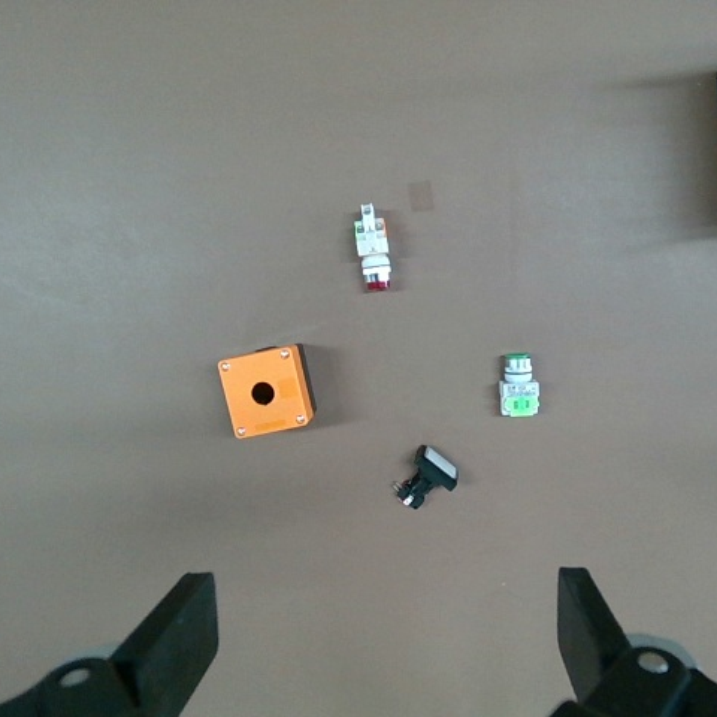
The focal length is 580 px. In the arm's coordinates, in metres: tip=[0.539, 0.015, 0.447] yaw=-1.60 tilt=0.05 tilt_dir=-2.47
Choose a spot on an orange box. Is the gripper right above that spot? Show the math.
Orange box: pixel (268, 392)
Where the gripper would land: (405, 370)
Offset right in the image ≈ -0.132 m
Offset up in the image ≈ -0.010 m
Image right, in the arm's axes = (cos(yaw), sin(yaw)) = (cos(-1.60), sin(-1.60)) = (-0.029, -1.000)
Image up, in the arm's axes = (-sin(yaw), cos(yaw)) = (1.000, -0.029)
Move = offset right × image right + offset up × image up = -0.132 × (-0.029, -1.000) + (-0.010) × (1.000, -0.029) = (-0.006, 0.132) m
New position = tip + move = (0.539, 0.015) + (-0.006, 0.132) = (0.533, 0.147) m
Length of the move = √((-0.006)² + 0.132²) = 0.132 m
Lined up (within 0.02 m)? 0.132 ≥ 0.02, so no
